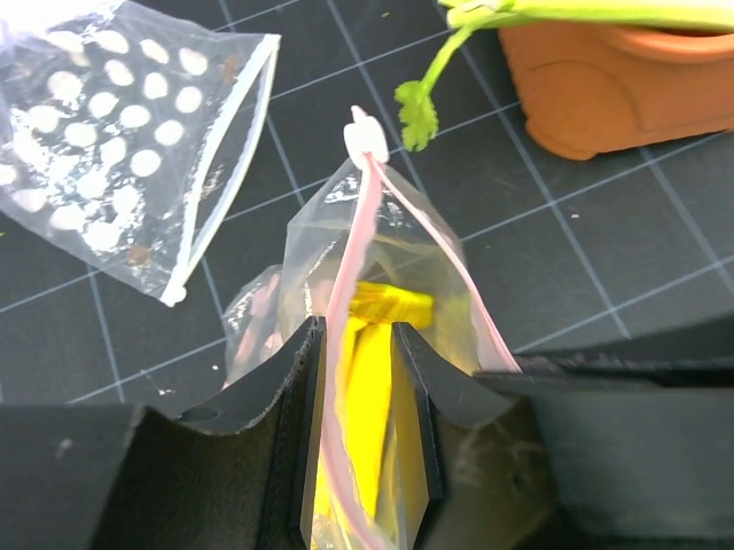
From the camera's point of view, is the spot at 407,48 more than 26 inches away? No.
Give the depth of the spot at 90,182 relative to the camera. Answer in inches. 17.2
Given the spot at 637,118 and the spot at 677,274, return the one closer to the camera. spot at 637,118
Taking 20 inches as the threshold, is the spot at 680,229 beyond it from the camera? No.
